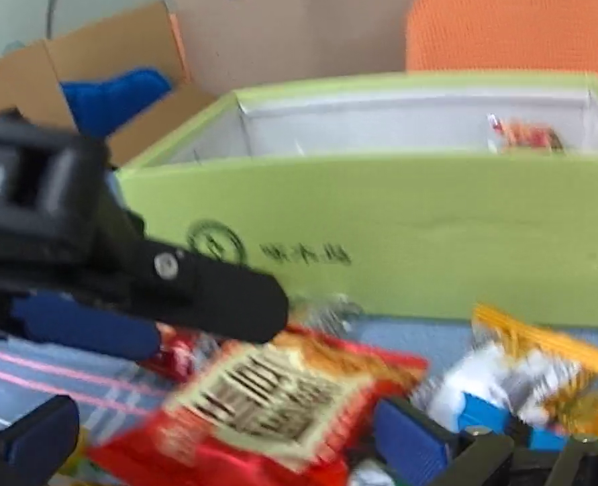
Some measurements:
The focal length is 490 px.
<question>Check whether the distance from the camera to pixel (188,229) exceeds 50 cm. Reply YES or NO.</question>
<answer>NO</answer>
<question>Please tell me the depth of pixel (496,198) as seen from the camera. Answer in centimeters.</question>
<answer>I'd estimate 20.2 cm.</answer>
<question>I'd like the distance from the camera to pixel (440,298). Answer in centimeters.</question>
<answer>Roughly 23.8 cm from the viewpoint.</answer>
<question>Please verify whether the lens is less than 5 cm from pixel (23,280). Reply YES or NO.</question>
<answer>NO</answer>
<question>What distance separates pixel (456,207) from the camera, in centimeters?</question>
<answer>21.1 cm from the camera.</answer>
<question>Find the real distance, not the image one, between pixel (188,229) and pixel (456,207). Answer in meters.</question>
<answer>Around 0.142 m, point to point.</answer>
